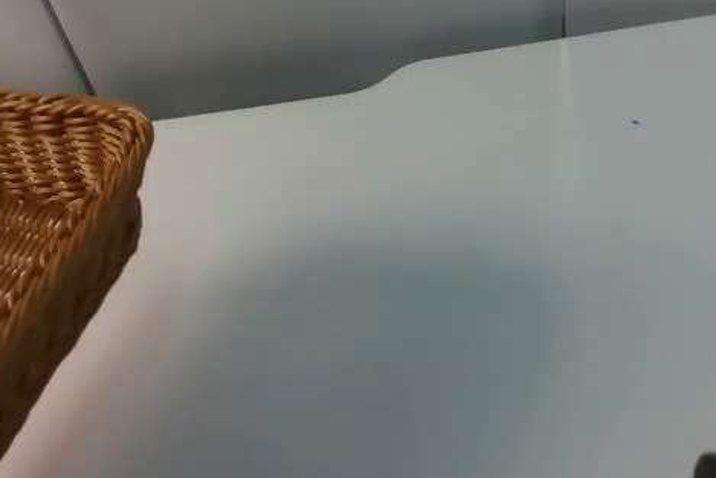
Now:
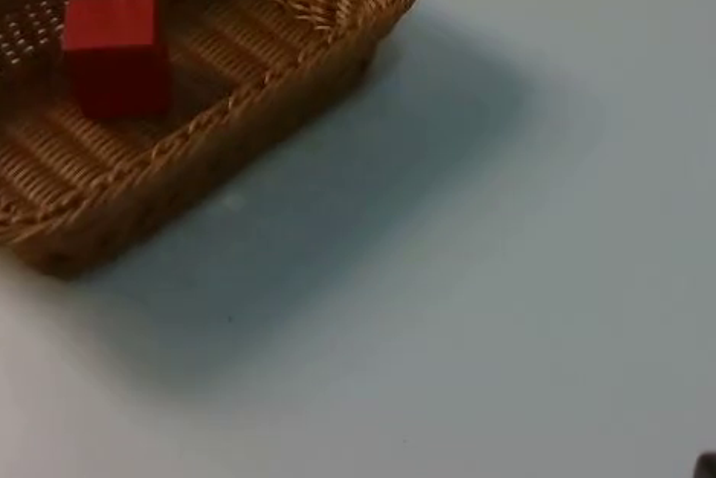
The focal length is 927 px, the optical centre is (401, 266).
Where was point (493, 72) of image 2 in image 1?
[330, 304]
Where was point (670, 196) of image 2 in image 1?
[533, 385]
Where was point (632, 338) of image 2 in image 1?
out of view
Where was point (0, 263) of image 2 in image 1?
out of view
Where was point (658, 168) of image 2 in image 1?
[513, 358]
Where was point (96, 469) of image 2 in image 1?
out of view
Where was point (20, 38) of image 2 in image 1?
out of view
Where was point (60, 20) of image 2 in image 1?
out of view
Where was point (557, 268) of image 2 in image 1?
out of view
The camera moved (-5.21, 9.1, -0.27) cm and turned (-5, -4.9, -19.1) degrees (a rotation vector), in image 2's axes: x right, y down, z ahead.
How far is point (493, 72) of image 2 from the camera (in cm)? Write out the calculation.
In image 1: (330, 304)
Lens distortion: small
With the camera's turn undone = (330, 304) rotated by (5, 4.9, 19.1) degrees = (413, 212)
Parallax in y = 212 - 72 = 140 px
Pixels from centre = 212 - 266 = -54 px
Depth = (focal length · move down - pixels from centre · move ahead) / parallax = (927 · 9.1 - (-54) · (-0.27)) / 140 = (8435.7 - 14.58) / 140 = 8421.12 / 140 = 60.2 cm
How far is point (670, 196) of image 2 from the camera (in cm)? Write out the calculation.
In image 1: (533, 385)
Lens distortion: small
With the camera's turn undone = (533, 385) rotated by (5, 4.9, 19.1) degrees = (579, 356)
Parallax in y = 356 - 196 = 160 px
Pixels from centre = 356 - 266 = 90 px
Depth = (focal length · move down - pixels from centre · move ahead) / parallax = (927 · 9.1 - 90 · (-0.27)) / 160 = (8435.7 - (-24.3)) / 160 = 8460 / 160 = 52.9 cm
